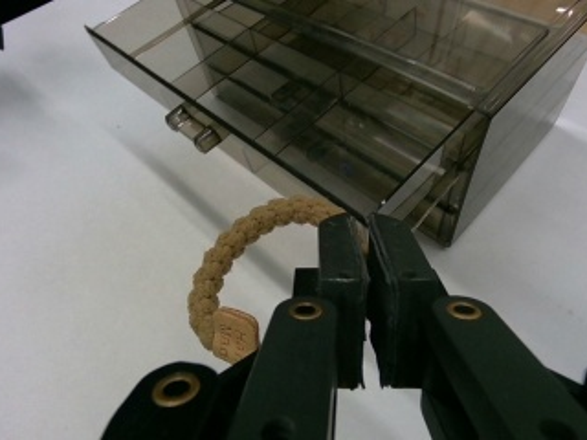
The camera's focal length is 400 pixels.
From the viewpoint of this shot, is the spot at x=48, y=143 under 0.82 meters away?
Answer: Yes
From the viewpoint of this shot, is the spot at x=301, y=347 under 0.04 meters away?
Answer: No
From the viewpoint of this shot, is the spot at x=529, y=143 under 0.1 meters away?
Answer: No
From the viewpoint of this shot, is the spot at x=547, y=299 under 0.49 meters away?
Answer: Yes
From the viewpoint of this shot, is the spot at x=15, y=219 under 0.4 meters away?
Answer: Yes
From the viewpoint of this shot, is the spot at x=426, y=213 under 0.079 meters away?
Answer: No
